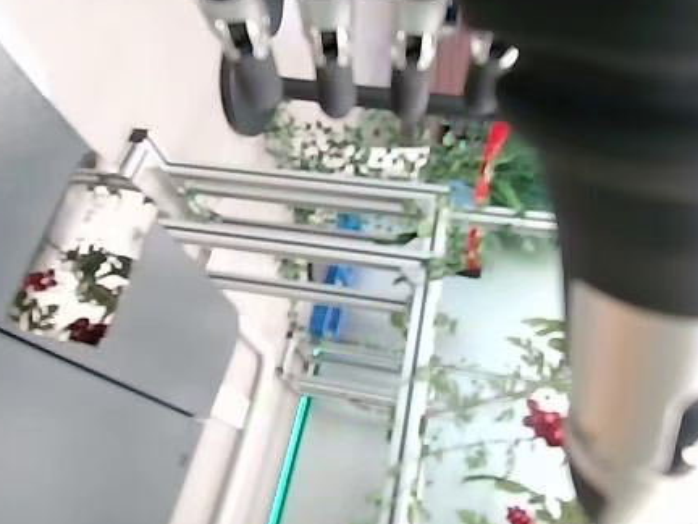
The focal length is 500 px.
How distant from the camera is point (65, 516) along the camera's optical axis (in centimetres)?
38.2

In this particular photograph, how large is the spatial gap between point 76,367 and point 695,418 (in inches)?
15.26

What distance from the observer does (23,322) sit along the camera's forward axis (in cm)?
32.7

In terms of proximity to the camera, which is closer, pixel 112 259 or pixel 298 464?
pixel 112 259

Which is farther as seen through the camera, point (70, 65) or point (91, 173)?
point (70, 65)

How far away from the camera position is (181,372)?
1.647 feet

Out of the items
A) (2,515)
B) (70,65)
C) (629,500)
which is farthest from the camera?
(70,65)

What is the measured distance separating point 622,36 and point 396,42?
0.344 ft

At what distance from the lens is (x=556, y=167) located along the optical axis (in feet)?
0.208

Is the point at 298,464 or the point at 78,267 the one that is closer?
the point at 78,267

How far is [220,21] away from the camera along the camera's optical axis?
0.128 m

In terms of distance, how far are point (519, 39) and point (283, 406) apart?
5.448ft

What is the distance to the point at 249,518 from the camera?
4.602ft

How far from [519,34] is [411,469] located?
690mm

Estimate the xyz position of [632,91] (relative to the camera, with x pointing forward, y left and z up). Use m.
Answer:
(0.051, -0.030, 0.018)

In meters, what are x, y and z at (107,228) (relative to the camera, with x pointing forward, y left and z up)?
(0.385, 0.172, 0.024)

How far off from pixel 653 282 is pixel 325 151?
4.854 feet

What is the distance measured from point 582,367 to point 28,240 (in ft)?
1.096

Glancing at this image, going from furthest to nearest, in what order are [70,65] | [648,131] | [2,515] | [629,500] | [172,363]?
[70,65]
[172,363]
[2,515]
[629,500]
[648,131]

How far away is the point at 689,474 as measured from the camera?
79 millimetres

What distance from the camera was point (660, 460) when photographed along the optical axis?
3.09 inches

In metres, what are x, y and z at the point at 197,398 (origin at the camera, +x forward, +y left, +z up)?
(0.537, 0.151, -0.139)

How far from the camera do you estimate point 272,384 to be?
1.544 meters
